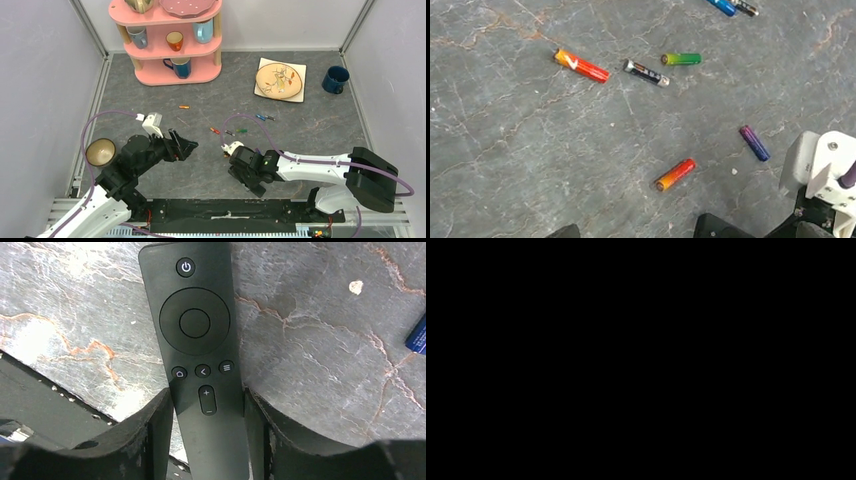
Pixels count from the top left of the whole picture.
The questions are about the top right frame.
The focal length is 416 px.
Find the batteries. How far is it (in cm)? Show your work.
Location: (647, 73)
Edges: (623, 63), (669, 84)
Size in the image = √((669 − 623)² + (84 − 63)²) = 51 px
True size ≈ 4.4 cm
Depth = focal length × true size ÷ size in the image = 416 × 4.4 ÷ 51 = 35.9 cm
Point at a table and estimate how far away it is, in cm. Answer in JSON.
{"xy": [476, 87], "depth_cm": 27.4}
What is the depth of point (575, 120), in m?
0.315
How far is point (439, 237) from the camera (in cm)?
24.4
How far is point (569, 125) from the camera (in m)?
0.312
